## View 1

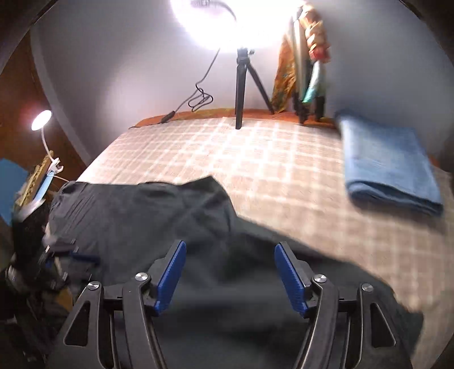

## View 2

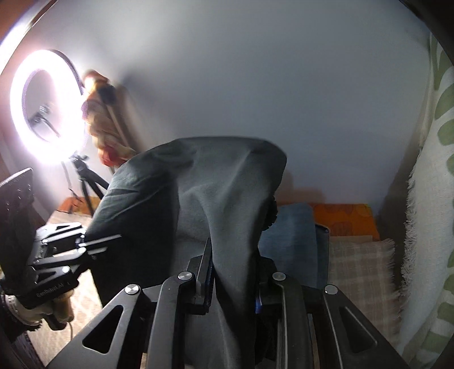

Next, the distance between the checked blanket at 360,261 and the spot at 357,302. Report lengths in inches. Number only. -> 2.8
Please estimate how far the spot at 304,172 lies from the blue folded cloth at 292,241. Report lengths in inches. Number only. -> 4.7
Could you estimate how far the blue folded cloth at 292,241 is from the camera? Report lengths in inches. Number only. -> 8.4
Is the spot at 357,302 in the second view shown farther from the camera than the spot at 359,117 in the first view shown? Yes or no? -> no
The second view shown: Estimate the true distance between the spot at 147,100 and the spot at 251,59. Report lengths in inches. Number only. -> 6.4
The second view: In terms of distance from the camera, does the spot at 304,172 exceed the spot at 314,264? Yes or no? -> yes
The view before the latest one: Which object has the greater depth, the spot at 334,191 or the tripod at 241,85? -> tripod at 241,85
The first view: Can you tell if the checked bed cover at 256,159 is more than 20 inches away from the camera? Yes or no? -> no
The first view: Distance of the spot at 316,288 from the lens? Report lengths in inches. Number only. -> 2.6
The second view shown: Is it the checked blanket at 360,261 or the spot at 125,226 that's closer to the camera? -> spot at 125,226
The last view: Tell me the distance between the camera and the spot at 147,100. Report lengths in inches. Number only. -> 8.6
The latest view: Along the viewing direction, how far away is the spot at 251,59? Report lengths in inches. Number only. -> 6.4
